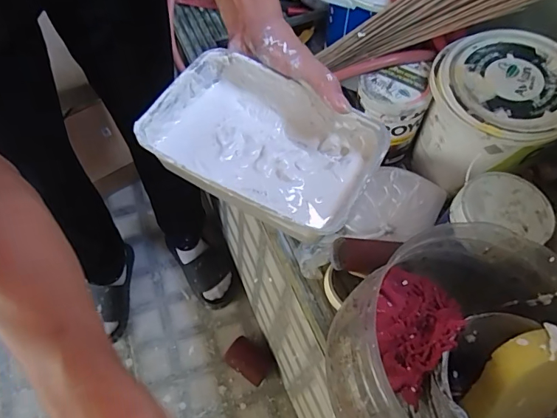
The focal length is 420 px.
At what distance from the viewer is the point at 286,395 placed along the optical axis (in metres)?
1.025

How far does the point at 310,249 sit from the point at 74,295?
38.3cm

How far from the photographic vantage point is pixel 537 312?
18.31 inches

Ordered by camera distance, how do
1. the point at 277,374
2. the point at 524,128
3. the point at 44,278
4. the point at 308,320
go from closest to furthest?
the point at 44,278 < the point at 524,128 < the point at 308,320 < the point at 277,374

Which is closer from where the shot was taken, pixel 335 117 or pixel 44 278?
pixel 44 278

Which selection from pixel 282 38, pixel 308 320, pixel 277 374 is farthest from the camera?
pixel 277 374

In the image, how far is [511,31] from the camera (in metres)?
0.575

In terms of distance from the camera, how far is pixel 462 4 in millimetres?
533

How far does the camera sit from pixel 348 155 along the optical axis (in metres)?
0.347

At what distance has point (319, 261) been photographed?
60.2cm

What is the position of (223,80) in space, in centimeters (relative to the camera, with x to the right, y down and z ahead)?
(-4.8, -11.1, 36.3)

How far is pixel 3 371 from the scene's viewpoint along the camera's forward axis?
1004 millimetres

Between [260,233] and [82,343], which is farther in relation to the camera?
[260,233]

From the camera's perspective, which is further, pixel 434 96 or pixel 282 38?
pixel 434 96

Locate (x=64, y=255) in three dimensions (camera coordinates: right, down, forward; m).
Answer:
(-0.147, 0.032, 0.283)

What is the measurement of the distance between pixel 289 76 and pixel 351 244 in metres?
0.268

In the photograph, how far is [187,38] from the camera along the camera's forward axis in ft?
2.664

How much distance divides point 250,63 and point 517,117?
365mm

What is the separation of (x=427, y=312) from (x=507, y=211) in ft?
0.540

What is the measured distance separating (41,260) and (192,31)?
26.55 inches

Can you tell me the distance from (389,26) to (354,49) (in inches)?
2.19

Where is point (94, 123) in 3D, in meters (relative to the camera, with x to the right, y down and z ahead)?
(-0.533, -0.247, 1.198)

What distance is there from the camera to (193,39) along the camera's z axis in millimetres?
814
